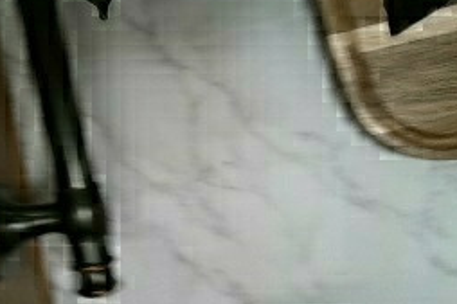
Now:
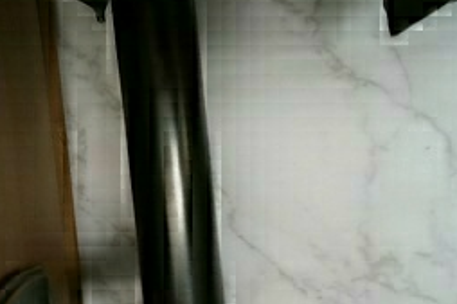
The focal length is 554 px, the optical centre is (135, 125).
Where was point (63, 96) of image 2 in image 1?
[8, 89]
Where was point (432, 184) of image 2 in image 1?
[227, 122]
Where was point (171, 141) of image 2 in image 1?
[60, 95]
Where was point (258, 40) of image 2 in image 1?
[122, 46]
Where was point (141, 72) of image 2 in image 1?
[42, 62]
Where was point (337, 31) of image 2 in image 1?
[166, 38]
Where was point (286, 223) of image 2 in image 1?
[148, 154]
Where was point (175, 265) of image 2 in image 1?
[66, 156]
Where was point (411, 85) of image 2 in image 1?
[209, 66]
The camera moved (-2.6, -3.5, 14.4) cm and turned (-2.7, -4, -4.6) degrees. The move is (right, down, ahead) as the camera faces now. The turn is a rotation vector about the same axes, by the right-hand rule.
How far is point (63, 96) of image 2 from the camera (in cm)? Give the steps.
Match in image 1: (8, 89)
Lens distortion: small
Corrected for the turn = (8, 89) rotated by (2.7, 4, 4.6) degrees = (52, 55)
Disparity in y = 55 - 96 = -41 px
Pixels from centre = 55 - 125 = -70 px
Depth = (focal length * move down - pixels from centre * move ahead) / disparity = (554 * (-3.5) - (-70) * 14.4) / (-41) = (-1939 - (-1008)) / (-41) = -931 / (-41) = 22.7 cm
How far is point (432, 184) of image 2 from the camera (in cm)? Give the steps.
Match in image 1: (227, 122)
Lens distortion: small
Corrected for the turn = (227, 122) rotated by (2.7, 4, 4.6) degrees = (268, 105)
Disparity in x = 268 - 432 = -164 px
Pixels from centre = 268 - 135 = 133 px
Depth = (focal length * move right - pixels from centre * move ahead) / disparity = (554 * (-2.6) - 133 * 14.4) / (-164) = (-1440.4 - 1915.2) / (-164) = -3355.6 / (-164) = 20.5 cm
